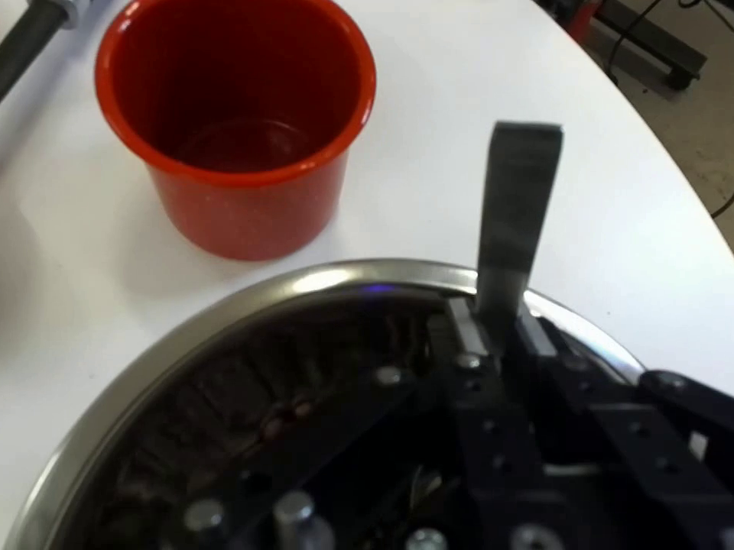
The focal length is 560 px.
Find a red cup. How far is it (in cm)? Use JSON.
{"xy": [238, 77], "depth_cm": 24.2}
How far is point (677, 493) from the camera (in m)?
0.083
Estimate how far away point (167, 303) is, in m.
0.240
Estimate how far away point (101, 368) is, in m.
0.227
